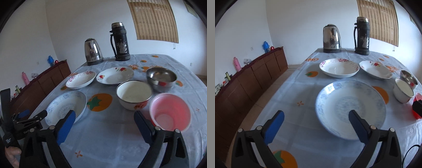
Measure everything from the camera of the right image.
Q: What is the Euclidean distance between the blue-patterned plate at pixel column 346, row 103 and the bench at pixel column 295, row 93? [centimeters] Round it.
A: 16 cm
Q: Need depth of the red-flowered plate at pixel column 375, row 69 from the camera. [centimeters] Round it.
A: 32 cm
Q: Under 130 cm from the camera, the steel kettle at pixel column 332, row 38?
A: yes
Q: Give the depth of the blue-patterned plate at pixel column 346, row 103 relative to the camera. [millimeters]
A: 196 mm
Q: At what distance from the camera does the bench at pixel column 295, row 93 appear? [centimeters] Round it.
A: 26 cm
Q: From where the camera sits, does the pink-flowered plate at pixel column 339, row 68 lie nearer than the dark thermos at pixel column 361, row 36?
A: yes
